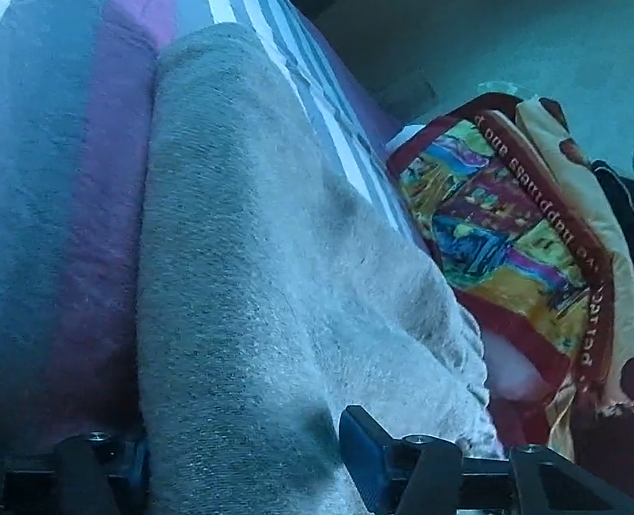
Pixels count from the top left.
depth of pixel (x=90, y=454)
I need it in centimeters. 8.5 centimetres
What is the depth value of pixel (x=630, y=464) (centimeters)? 90.9 centimetres
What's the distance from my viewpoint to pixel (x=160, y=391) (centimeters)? 10.5 centimetres
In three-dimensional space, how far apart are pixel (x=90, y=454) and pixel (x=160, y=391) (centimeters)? 2.3 centimetres
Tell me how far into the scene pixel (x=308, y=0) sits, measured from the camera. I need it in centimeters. 170.2 centimetres
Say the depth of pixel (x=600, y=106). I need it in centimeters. 135.5 centimetres
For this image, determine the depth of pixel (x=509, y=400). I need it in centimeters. 72.1 centimetres
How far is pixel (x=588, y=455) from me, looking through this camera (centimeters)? 93.2 centimetres
